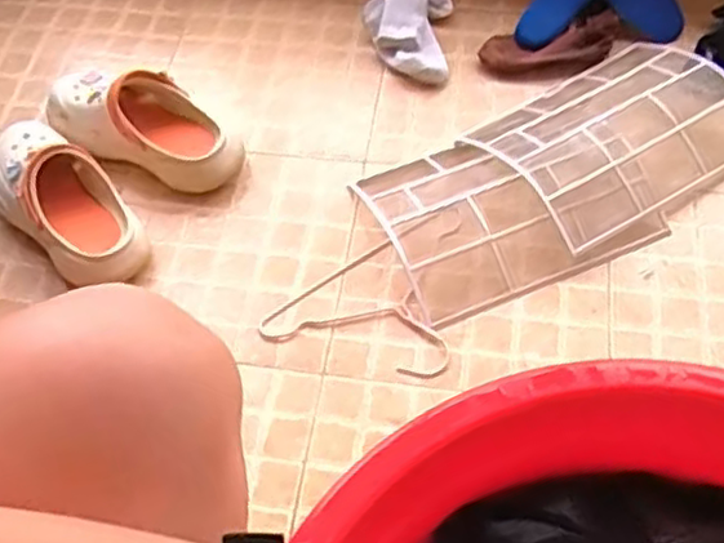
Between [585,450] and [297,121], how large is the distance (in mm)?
751

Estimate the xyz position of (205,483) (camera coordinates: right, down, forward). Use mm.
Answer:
(-57, 78, 312)

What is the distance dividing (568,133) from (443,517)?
670 millimetres

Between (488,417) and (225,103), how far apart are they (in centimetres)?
81.9

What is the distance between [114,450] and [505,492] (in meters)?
0.250

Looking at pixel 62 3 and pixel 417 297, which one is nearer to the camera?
pixel 417 297

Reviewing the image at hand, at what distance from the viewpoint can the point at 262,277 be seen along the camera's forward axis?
1017 millimetres

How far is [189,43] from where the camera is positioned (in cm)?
122.5

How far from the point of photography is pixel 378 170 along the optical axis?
1.082m

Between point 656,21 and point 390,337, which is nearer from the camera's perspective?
point 390,337

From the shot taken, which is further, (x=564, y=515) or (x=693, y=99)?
(x=693, y=99)

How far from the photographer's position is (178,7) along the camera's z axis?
50.00 inches

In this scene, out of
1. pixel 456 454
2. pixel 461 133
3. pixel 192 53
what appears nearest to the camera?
pixel 456 454

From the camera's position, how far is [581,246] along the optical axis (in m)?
0.974

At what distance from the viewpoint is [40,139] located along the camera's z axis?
1045 millimetres

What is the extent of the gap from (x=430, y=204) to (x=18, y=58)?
2.176 feet

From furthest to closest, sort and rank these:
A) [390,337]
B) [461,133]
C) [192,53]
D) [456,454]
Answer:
[192,53] > [461,133] > [390,337] > [456,454]

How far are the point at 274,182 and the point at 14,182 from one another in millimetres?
312

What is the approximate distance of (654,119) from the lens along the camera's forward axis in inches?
40.57

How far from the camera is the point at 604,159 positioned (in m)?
1.005

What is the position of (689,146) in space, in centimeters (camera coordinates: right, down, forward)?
(39.2, -15.0, 102.0)

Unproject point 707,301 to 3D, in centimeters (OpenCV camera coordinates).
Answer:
(38.6, 3.3, 95.4)

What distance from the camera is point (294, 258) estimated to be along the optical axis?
1.030m
